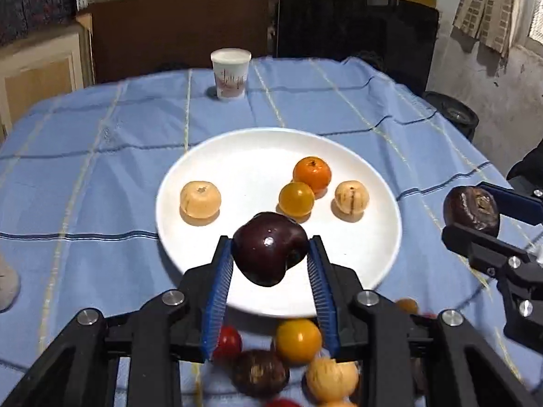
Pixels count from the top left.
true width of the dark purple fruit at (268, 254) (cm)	3
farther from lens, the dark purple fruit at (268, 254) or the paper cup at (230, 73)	paper cup
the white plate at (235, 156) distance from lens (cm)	36
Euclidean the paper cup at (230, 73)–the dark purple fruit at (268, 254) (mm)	432
